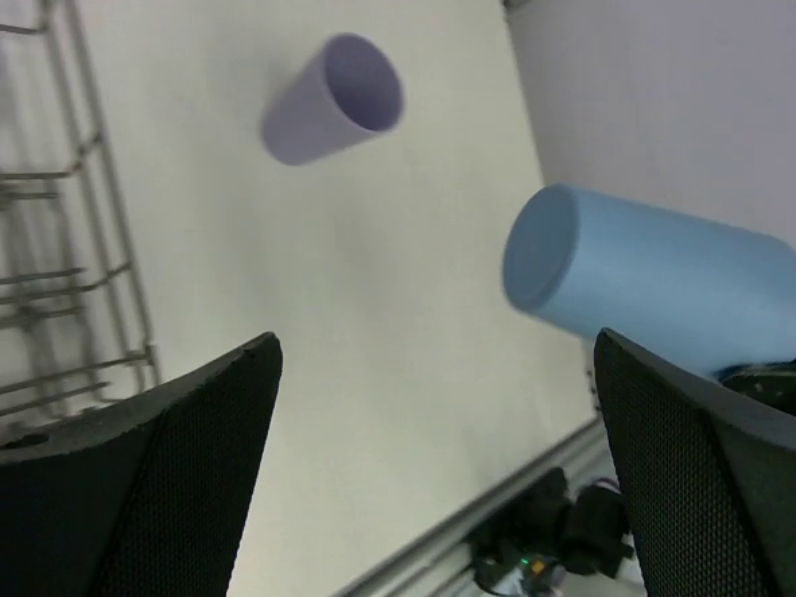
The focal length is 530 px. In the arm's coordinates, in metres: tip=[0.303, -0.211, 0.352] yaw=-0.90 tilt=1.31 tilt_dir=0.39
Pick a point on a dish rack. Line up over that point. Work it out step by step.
Dish rack: pixel (76, 328)
Where the gripper would land: (97, 402)
Error right in the picture ≈ -0.023 m
Error up in the picture ≈ 0.050 m
Picture right, in the arm's axes = (cos(yaw), sin(yaw)) = (cos(-0.90), sin(-0.90)) = (0.622, -0.783)
Picture up, in the arm's axes = (-sin(yaw), cos(yaw)) = (0.783, 0.622)
Move = error right × picture right + error up × picture up = -0.023 × (0.622, -0.783) + 0.050 × (0.783, 0.622) = (0.025, 0.049) m
New position = tip + move = (0.303, -0.211) + (0.025, 0.049) = (0.328, -0.162) m
Length of the move = √(0.025² + 0.049²) = 0.055 m
Lined up before moving (within 0.02 m)? 0.055 ≥ 0.02, so no
